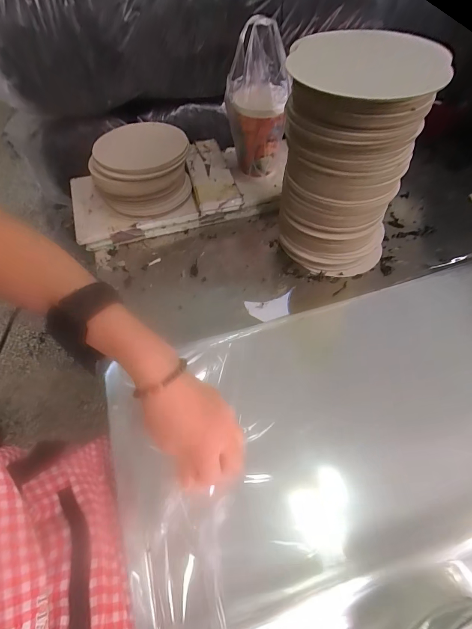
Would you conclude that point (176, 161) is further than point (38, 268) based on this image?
Yes

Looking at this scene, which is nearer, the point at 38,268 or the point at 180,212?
the point at 38,268

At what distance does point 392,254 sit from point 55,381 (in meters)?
1.106

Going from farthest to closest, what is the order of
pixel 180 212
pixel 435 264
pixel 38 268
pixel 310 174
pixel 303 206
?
pixel 180 212 > pixel 435 264 > pixel 303 206 > pixel 310 174 > pixel 38 268

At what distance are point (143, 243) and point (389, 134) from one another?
1.233 feet

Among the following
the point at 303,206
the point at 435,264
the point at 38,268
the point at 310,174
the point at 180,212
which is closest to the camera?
the point at 38,268

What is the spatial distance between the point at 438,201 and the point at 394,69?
28.3 centimetres

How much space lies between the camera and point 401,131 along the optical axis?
331 millimetres

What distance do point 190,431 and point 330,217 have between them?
0.308 m

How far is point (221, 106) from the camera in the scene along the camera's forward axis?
63.9 centimetres

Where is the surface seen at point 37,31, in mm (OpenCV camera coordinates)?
(-273, -390, 461)

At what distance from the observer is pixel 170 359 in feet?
0.954

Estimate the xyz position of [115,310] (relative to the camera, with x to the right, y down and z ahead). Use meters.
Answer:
(-0.102, -0.004, 0.283)

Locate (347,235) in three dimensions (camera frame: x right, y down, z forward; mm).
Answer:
(149, -106, 448)

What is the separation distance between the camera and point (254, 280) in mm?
496

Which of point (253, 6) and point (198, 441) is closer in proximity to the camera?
point (198, 441)

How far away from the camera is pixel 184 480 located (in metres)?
0.310

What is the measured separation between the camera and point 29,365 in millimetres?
1172

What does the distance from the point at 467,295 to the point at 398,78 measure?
0.984ft

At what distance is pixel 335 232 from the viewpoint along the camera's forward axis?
44.3cm

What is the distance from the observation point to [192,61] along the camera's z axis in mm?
533

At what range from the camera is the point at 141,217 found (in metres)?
0.537

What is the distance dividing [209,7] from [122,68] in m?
0.148
